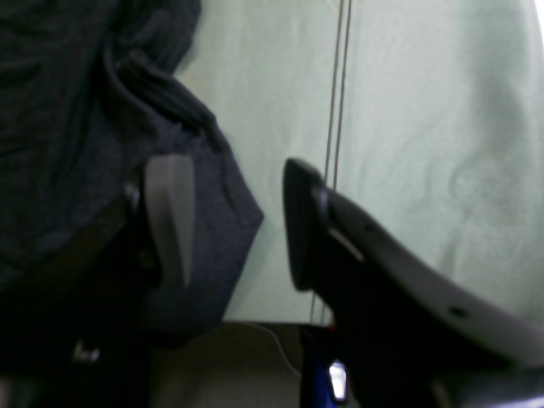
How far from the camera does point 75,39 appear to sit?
0.718ft

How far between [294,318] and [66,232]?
0.17 m

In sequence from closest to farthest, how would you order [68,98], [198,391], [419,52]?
[68,98] → [419,52] → [198,391]

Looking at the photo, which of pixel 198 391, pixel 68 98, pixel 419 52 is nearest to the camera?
pixel 68 98

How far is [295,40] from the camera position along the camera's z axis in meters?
0.25

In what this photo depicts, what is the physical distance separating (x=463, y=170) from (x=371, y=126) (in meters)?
0.08

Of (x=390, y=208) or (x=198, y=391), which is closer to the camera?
(x=390, y=208)

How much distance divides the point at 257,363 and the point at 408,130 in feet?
2.90

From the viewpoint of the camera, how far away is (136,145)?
22.1 cm

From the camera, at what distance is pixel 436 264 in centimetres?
24.3

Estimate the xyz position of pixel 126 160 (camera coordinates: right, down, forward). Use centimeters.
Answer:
(-10.8, -3.2, 21.9)

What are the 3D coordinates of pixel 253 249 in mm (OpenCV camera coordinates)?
(-14, 33, 223)

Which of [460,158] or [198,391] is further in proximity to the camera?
[198,391]

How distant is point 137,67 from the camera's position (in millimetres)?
221

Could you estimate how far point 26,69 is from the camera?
0.695 feet

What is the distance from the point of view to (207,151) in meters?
0.23

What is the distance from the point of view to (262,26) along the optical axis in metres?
0.24

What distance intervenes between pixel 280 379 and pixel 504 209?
34.53 inches

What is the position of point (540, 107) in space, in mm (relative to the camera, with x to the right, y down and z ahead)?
(216, -78, 275)

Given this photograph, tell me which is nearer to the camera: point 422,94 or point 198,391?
point 422,94

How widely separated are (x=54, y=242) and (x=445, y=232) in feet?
0.94

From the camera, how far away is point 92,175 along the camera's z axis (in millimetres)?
214

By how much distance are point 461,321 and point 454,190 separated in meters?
0.23
